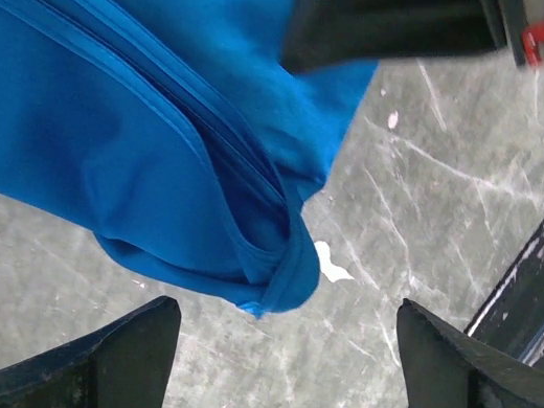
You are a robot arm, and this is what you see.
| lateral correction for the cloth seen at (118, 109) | left |
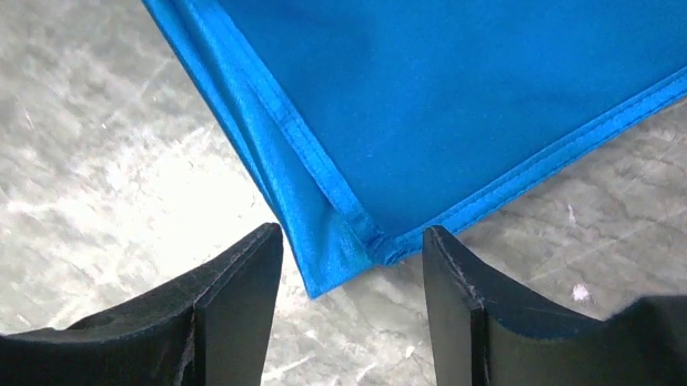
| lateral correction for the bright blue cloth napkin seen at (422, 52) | right |
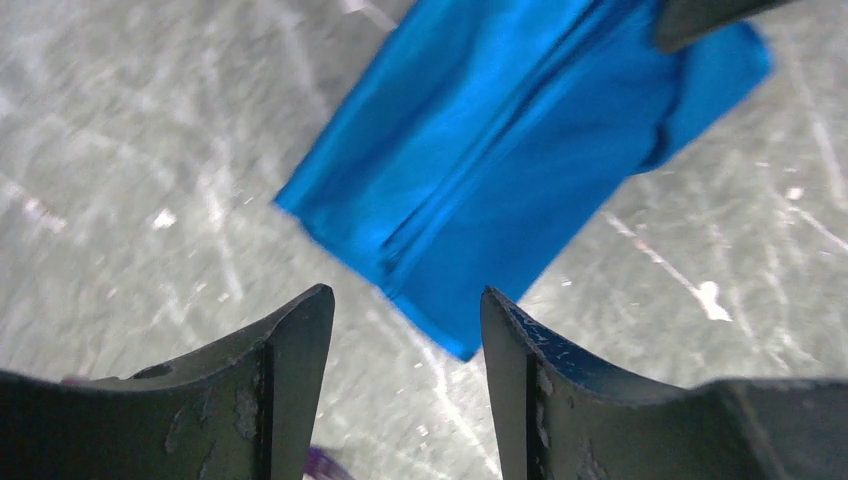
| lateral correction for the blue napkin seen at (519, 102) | right |
